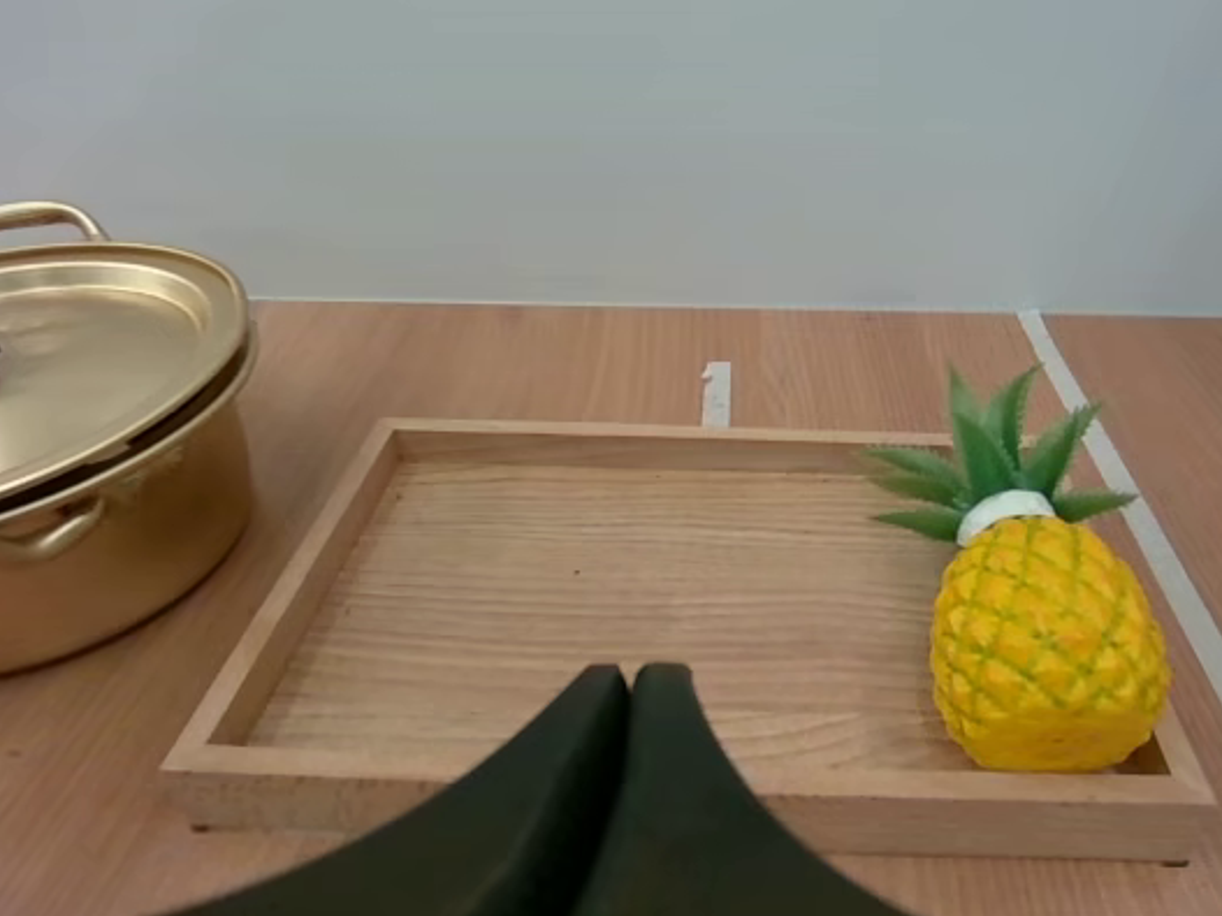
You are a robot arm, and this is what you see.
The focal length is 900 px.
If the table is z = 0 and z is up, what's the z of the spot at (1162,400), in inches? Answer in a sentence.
Relative to the table, the height of the spot at (1162,400) is 0.0in.
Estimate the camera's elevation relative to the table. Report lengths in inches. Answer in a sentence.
The camera is 8.6in above the table.
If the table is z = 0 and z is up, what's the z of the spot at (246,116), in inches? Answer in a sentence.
Relative to the table, the height of the spot at (246,116) is 3.8in.
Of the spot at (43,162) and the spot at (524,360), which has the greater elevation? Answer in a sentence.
Of the spot at (43,162) and the spot at (524,360), the spot at (43,162) is higher.
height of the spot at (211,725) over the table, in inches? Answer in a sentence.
The spot at (211,725) is 0.9in above the table.
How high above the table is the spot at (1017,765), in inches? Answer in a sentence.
The spot at (1017,765) is 1.1in above the table.
